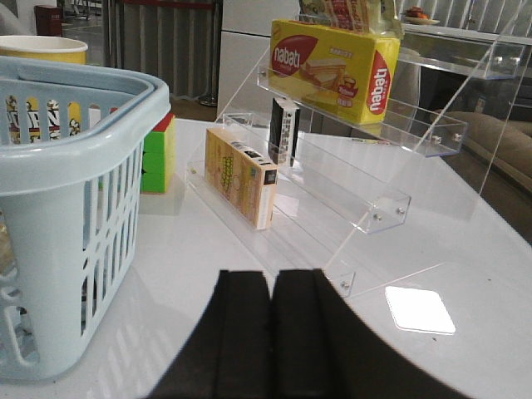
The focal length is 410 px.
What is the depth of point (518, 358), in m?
0.364
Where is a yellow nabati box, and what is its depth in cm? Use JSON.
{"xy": [337, 67], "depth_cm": 46.9}
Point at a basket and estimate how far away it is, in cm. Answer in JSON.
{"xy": [76, 159], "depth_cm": 20.5}
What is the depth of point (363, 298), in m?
0.417
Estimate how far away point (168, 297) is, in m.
0.389
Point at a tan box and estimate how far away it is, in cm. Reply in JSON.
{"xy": [242, 174], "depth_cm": 51.0}
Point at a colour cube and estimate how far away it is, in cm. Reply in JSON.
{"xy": [159, 153], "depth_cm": 54.0}
